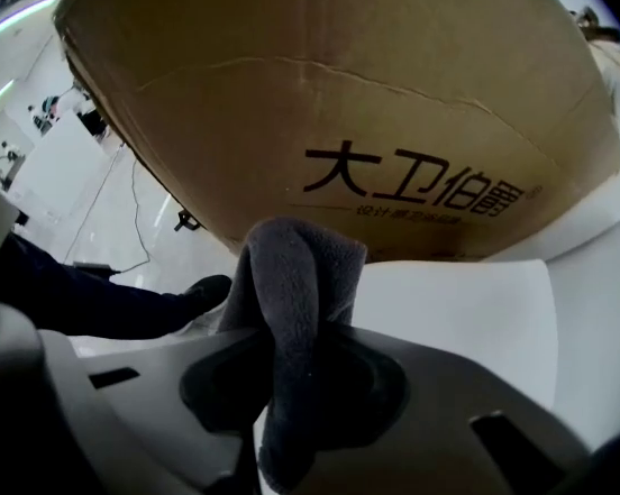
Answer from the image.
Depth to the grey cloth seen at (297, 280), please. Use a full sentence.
Looking through the camera, the grey cloth seen at (297, 280) is about 9.4cm away.
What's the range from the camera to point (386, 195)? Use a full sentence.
Along the camera's viewing axis, point (386, 195) is 20.5cm out.
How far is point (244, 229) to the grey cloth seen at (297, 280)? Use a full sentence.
A string stretched from point (244, 229) to the grey cloth seen at (297, 280) would measure 25.0cm.
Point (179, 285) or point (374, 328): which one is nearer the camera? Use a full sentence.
Between point (179, 285) and point (374, 328), the one that comes first in depth is point (374, 328).
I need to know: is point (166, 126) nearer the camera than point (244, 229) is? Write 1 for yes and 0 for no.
1
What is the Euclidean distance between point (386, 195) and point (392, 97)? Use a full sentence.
A string stretched from point (386, 195) to point (392, 97) would measure 12.1cm.
